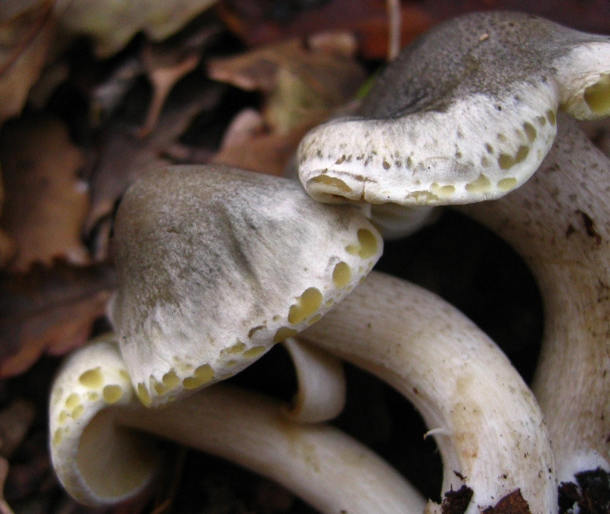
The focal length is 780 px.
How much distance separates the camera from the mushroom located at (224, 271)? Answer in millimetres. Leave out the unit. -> 124
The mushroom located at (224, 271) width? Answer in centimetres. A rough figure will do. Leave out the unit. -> 4
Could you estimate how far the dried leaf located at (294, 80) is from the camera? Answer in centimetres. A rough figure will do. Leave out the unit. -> 20
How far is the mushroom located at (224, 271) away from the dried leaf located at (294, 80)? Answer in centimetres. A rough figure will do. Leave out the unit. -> 9
